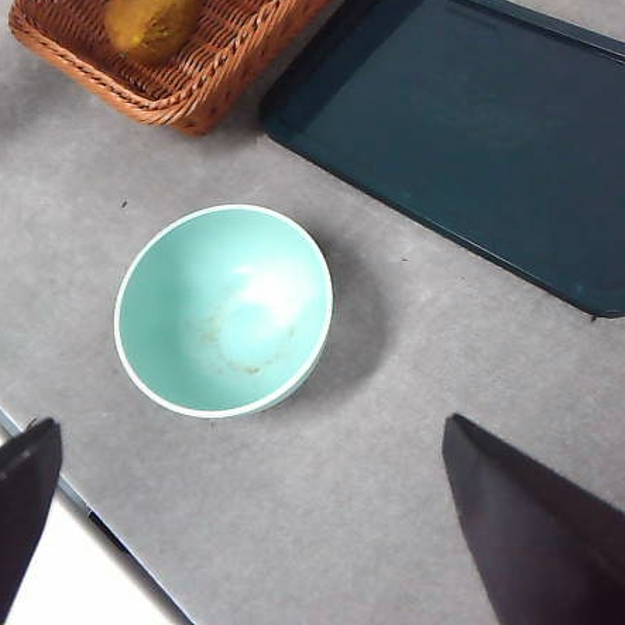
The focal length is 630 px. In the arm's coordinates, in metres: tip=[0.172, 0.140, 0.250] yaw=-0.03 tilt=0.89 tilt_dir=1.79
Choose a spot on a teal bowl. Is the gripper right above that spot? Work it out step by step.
Teal bowl: pixel (223, 304)
Spot straight below the gripper: (383, 552)
Error right in the image ~ -0.084 m
Error up in the image ~ 0.141 m
Image right, in the arm's axes = (cos(yaw), sin(yaw)) = (cos(-0.03), sin(-0.03)) = (1.000, -0.030)
Image up, in the arm's axes = (-sin(yaw), cos(yaw)) = (0.030, 1.000)
Move = error right * image right + error up * image up = -0.084 * (1.000, -0.030) + 0.141 * (0.030, 1.000) = (-0.080, 0.144) m
New position = tip + move = (0.172, 0.140) + (-0.080, 0.144) = (0.092, 0.284) m
Distance to move = sqrt((-0.080)**2 + 0.144**2) = 0.165 m
Lined up (within 0.02 m)? 0.165 >= 0.02, so no
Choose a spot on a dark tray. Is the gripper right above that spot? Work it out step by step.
Dark tray: pixel (521, 131)
Spot straight below the gripper: (383, 552)
Error right in the image ~ 0.104 m
Error up in the image ~ 0.234 m
Image right, in the arm's axes = (cos(yaw), sin(yaw)) = (cos(-0.03), sin(-0.03)) = (1.000, -0.030)
Image up, in the arm's axes = (-sin(yaw), cos(yaw)) = (0.030, 1.000)
Move = error right * image right + error up * image up = 0.104 * (1.000, -0.030) + 0.234 * (0.030, 1.000) = (0.111, 0.231) m
New position = tip + move = (0.172, 0.140) + (0.111, 0.231) = (0.283, 0.371) m
Distance to move = sqrt(0.111**2 + 0.231**2) = 0.256 m
Lined up (within 0.02 m)? 0.256 >= 0.02, so no
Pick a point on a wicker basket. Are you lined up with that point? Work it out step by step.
Wicker basket: pixel (239, 11)
Spot straight below the gripper: (383, 552)
Error right in the image ~ -0.072 m
Error up in the image ~ 0.375 m
Image right, in the arm's axes = (cos(yaw), sin(yaw)) = (cos(-0.03), sin(-0.03)) = (1.000, -0.030)
Image up, in the arm's axes = (-sin(yaw), cos(yaw)) = (0.030, 1.000)
Move = error right * image right + error up * image up = -0.072 * (1.000, -0.030) + 0.375 * (0.030, 1.000) = (-0.061, 0.377) m
New position = tip + move = (0.172, 0.140) + (-0.061, 0.377) = (0.111, 0.517) m
Distance to move = sqrt((-0.061)**2 + 0.377**2) = 0.382 m
Lined up (within 0.02 m)? 0.382 >= 0.02, so no
